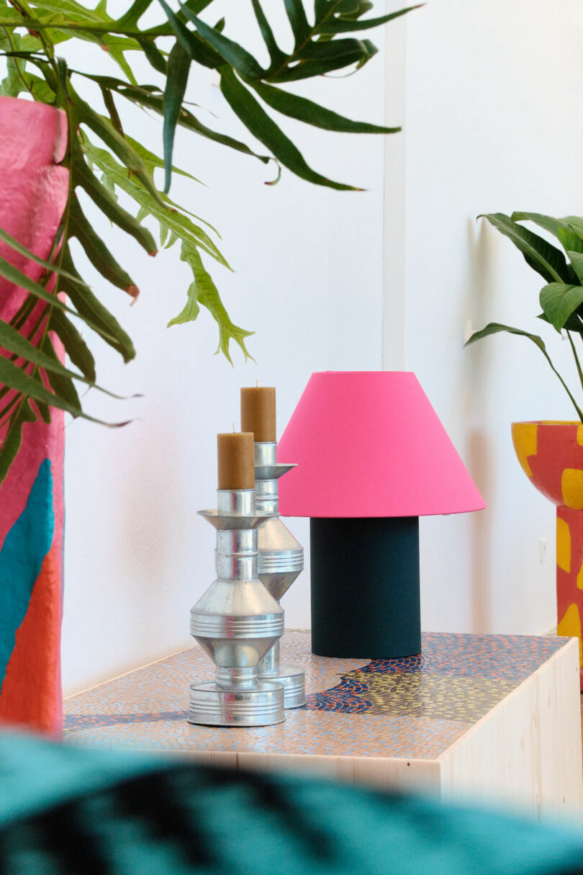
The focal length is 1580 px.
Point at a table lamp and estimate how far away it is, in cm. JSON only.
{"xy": [369, 505], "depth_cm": 224.6}
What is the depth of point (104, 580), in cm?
234.8
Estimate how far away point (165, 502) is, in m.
2.494
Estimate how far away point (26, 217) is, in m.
1.551
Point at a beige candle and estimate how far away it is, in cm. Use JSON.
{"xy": [236, 460], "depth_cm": 192.2}
